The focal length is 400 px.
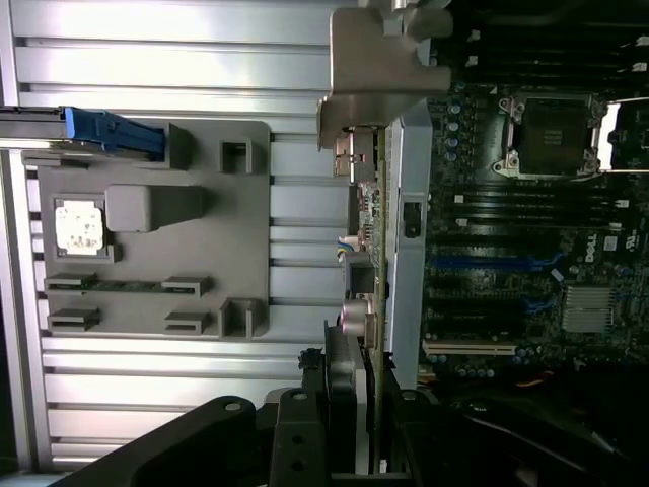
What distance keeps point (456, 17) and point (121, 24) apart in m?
0.297

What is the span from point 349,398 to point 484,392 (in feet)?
1.042

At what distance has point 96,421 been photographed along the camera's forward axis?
42.1cm

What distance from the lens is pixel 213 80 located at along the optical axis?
36.6cm

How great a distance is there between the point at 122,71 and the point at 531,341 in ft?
1.531

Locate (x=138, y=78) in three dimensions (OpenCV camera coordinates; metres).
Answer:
(-0.172, -0.157, 0.367)

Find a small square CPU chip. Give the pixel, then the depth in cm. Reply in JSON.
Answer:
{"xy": [80, 226], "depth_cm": 36.7}

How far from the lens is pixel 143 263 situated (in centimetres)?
38.8

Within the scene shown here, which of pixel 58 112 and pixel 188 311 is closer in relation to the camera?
pixel 58 112

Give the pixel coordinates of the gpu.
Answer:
(367, 233)

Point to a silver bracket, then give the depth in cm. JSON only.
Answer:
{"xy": [380, 71], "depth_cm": 8.5}

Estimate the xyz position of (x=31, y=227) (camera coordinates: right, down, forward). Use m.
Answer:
(-0.287, -0.020, 0.389)

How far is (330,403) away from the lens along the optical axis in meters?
0.113

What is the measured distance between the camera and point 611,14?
1.088 feet

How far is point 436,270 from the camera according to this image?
14.84 inches

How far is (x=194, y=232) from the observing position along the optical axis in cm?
38.4

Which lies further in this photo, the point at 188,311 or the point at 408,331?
the point at 188,311

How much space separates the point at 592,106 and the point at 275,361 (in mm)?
382

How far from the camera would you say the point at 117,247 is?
1.261 feet

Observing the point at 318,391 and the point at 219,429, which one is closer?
the point at 219,429
